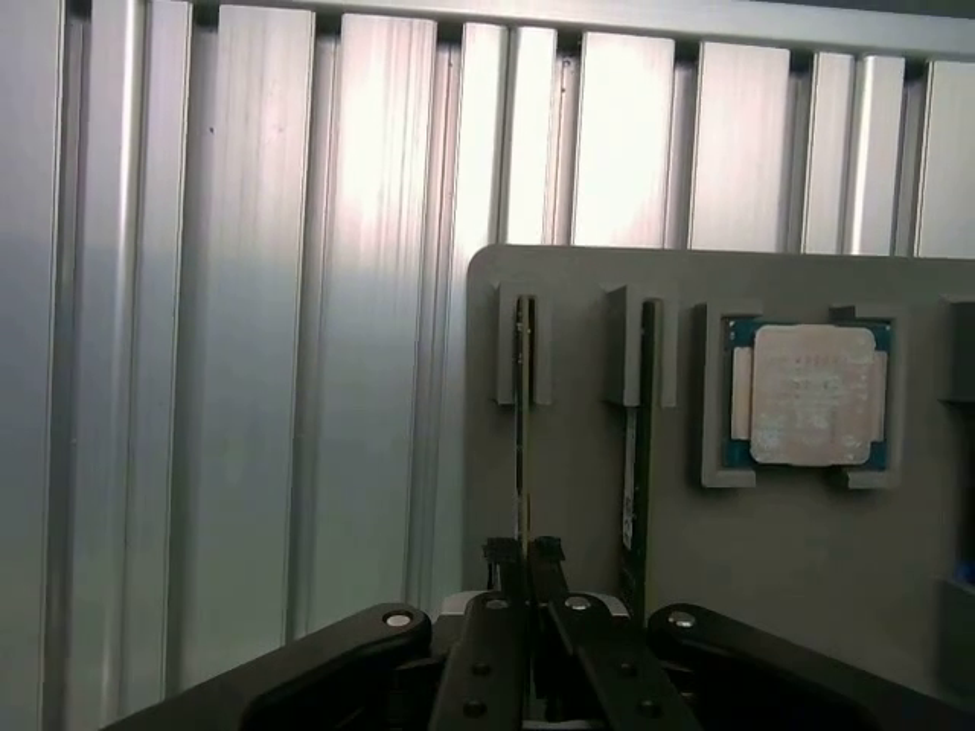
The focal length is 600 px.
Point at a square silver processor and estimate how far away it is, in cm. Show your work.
Location: (814, 372)
Edges: (814, 465), (818, 325)
Apparent size = sqrt((818 - 814)^2 + (465 - 325)^2) = 140 px
Actual size ≈ 4.3 cm
Distance from the camera = focal length * actual size / apparent size = 600 * 4.3 / 140 = 18.4 cm
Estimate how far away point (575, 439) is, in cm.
19.4
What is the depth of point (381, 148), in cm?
19.8
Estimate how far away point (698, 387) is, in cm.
18.8
